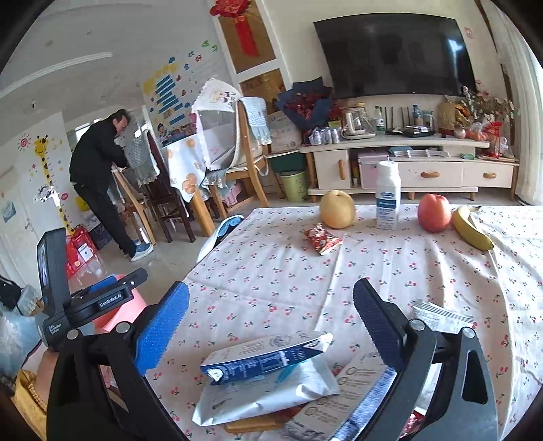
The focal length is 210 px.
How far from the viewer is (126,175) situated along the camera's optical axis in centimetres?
152.1

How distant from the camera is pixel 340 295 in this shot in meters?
0.287

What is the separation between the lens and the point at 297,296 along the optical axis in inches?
12.18

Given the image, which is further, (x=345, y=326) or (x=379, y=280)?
(x=379, y=280)

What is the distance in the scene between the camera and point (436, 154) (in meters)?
1.029

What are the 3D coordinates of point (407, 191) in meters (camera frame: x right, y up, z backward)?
(0.918, 0.227, -1.203)

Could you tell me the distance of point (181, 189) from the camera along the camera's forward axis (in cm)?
131.2

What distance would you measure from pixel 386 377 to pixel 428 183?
4.679 feet

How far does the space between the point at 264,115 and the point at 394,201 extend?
1.358m

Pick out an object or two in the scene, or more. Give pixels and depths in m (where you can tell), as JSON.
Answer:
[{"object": "red snack wrapper", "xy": [321, 239], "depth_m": 0.395}, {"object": "flattened blue-and-white carton", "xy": [265, 356], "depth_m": 0.186}, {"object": "pear", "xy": [338, 209], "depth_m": 0.409}, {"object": "banana", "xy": [472, 227]}, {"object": "apple", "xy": [434, 212], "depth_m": 0.309}, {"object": "TV cabinet", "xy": [407, 170], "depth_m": 1.137}]

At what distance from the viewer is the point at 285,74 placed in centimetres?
138.5

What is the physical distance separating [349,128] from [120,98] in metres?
3.581

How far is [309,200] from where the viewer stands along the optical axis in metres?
1.663

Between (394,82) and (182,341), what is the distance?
1771mm

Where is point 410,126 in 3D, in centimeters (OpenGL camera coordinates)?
(104.8, 75.3, -121.1)

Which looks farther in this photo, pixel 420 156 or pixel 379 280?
pixel 420 156

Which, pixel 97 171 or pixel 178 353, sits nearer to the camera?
pixel 178 353

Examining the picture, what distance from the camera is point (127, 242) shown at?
1533 millimetres
